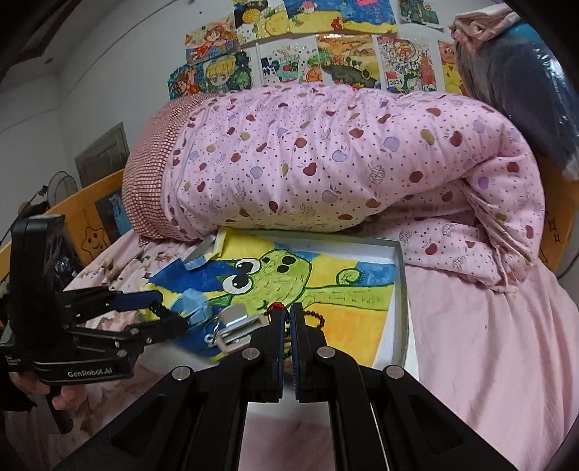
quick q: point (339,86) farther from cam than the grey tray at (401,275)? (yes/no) Yes.
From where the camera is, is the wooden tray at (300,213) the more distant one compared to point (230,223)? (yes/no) I don't see a wooden tray.
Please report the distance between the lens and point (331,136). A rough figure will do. 10 in.
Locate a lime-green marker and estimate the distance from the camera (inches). I can't spot any lime-green marker.
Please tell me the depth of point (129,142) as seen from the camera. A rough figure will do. 43 in.
